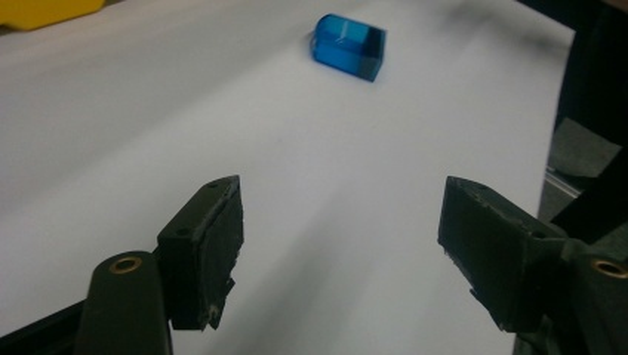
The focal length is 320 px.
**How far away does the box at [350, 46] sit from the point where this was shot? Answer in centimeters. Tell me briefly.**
The box at [350, 46] is at a depth of 25.8 cm.

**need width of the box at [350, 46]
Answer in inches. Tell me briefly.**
The width of the box at [350, 46] is 2.3 in.

